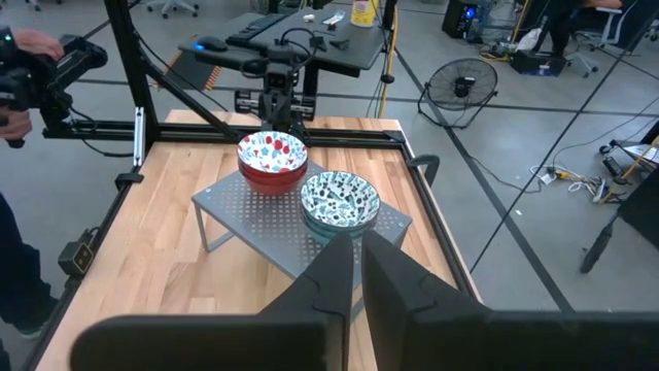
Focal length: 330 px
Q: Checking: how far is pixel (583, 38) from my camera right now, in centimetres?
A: 434.1 cm
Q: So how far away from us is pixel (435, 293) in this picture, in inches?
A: 2.6 in
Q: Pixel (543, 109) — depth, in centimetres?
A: 334.9 cm
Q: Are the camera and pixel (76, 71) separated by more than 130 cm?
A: Nope
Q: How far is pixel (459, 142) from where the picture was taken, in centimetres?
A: 268.3 cm
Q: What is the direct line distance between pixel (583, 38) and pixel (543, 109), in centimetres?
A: 193.7 cm
